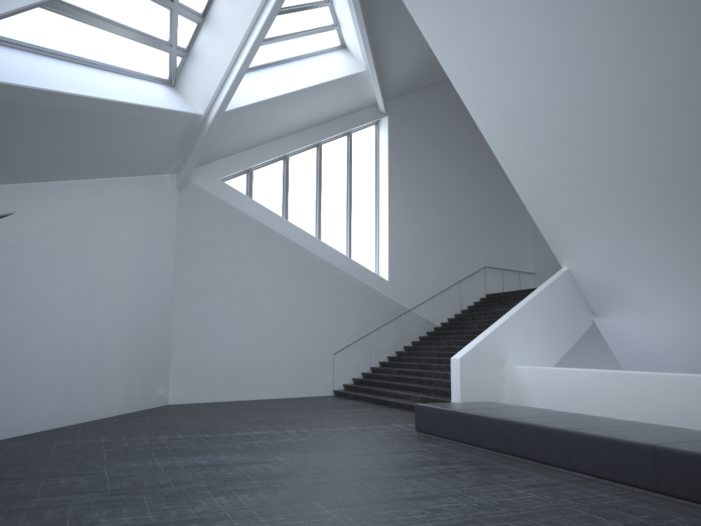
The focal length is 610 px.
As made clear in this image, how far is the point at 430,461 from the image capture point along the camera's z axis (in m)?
7.97

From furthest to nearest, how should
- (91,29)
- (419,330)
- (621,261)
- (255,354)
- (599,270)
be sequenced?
(419,330) → (255,354) → (599,270) → (621,261) → (91,29)

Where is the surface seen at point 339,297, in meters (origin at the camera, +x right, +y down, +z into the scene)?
(-0.34, 1.09, 19.22)

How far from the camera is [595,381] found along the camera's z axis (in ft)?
37.4

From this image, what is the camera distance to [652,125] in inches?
407

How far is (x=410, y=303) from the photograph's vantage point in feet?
69.5

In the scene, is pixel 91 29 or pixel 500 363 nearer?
pixel 91 29

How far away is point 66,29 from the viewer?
10147 mm

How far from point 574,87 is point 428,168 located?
38.0ft

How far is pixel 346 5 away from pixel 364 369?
10815mm

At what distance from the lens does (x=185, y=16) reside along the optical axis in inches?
501

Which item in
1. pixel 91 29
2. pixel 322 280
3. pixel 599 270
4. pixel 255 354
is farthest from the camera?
pixel 322 280

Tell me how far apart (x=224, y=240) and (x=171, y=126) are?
13.4 ft

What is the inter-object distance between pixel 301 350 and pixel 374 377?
243 cm

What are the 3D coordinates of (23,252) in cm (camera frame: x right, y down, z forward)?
(-544, -18, 1010)

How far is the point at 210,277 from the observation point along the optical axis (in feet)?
54.0

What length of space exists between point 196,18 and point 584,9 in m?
7.98

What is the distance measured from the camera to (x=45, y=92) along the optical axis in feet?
29.8

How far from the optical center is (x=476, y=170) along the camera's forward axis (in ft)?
79.7

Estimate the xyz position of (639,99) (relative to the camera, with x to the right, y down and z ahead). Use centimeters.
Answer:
(480, -271, 1007)

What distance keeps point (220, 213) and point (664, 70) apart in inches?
450

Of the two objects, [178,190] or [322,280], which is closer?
[178,190]

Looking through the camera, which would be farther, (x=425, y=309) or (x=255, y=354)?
(x=425, y=309)
